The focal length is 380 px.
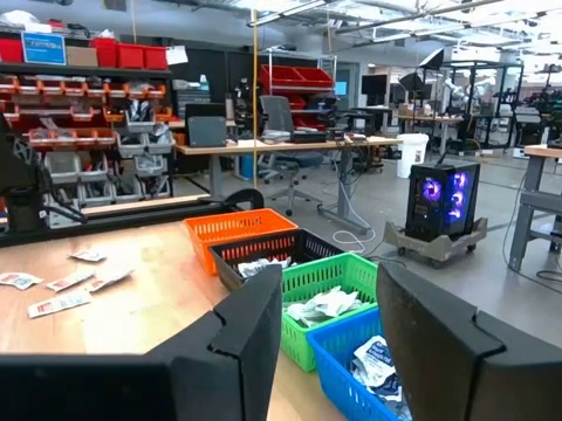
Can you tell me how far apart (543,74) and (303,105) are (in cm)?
305.5

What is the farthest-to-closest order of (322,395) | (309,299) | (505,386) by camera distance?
(309,299)
(322,395)
(505,386)

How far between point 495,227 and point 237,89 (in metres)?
2.978

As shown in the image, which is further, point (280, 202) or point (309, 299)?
point (280, 202)

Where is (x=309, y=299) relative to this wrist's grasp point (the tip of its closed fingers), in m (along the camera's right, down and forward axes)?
(0.021, 0.088, 0.345)

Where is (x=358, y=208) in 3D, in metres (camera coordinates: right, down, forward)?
(0.684, -0.015, 3.316)

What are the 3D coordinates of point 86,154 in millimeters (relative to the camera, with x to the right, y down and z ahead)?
(-1061, -303, 2089)

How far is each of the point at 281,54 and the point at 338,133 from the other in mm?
2235

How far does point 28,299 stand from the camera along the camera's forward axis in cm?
47.3

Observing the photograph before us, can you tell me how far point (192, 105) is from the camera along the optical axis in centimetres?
215.9

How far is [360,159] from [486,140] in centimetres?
235.0

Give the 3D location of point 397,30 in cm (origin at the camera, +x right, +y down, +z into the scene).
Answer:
(147.5, -227.5, 474.6)

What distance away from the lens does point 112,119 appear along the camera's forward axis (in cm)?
201.3

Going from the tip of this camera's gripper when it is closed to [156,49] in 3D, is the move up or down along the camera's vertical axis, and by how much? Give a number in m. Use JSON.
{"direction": "up", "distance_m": 0.883}

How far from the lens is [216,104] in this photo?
2215mm

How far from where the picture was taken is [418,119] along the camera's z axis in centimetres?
467.9

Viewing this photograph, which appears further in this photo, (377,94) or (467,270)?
(377,94)

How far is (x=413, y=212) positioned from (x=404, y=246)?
0.725ft

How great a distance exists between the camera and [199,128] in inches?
86.51

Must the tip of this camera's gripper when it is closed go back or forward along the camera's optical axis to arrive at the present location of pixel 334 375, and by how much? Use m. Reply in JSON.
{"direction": "forward", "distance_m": 0.185}

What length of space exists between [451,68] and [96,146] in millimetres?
4385

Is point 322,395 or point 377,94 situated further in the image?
point 377,94

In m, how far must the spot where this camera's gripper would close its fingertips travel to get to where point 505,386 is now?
0.061

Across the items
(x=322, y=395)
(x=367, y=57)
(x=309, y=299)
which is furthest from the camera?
(x=367, y=57)

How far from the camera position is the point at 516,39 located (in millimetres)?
4609

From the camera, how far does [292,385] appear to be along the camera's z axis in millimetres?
337

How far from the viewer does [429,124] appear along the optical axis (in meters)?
4.852
